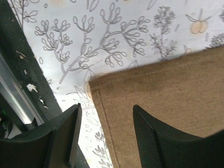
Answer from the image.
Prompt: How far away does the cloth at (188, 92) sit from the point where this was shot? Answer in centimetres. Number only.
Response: 17.9

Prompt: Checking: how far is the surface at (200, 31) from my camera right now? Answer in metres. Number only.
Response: 0.143

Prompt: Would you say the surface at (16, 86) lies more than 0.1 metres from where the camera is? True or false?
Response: True

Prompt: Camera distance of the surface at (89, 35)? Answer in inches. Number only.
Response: 5.3

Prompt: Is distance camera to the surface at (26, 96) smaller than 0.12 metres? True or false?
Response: False

